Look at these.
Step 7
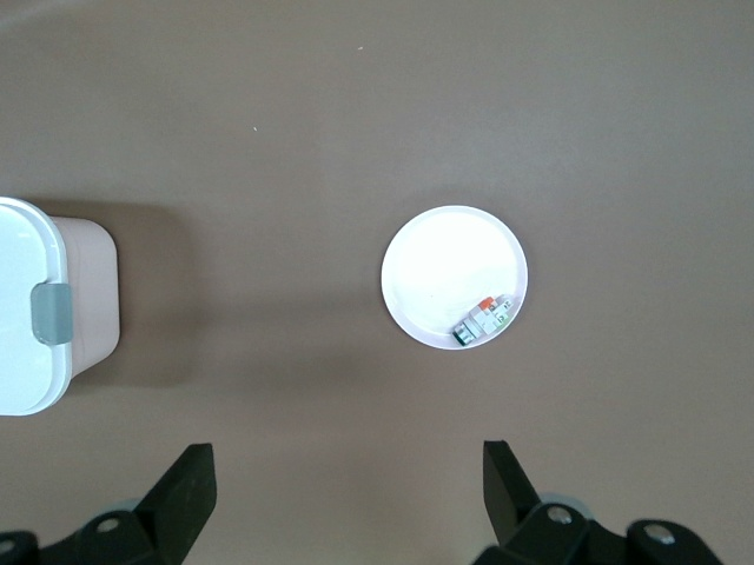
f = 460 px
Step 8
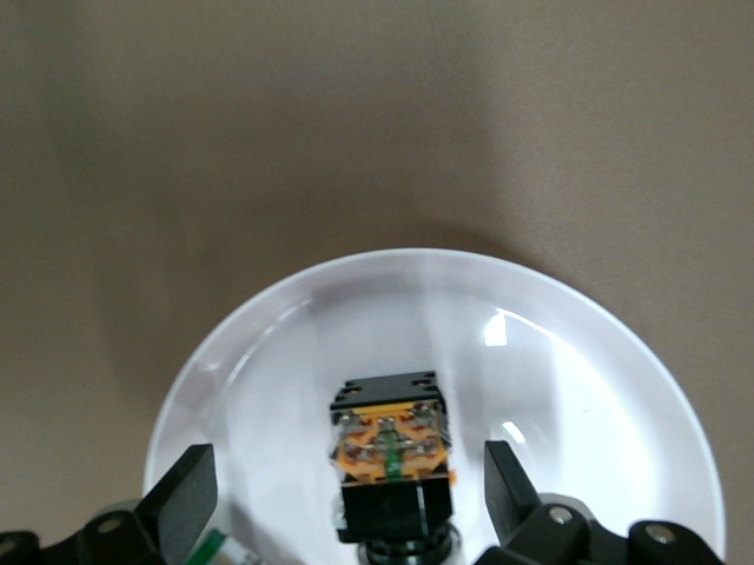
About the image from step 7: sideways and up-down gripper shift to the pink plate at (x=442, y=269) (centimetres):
right: 9.6, then up: 2.8
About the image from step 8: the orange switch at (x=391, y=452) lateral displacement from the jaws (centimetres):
right: 1.4
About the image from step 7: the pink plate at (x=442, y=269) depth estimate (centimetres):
59.1
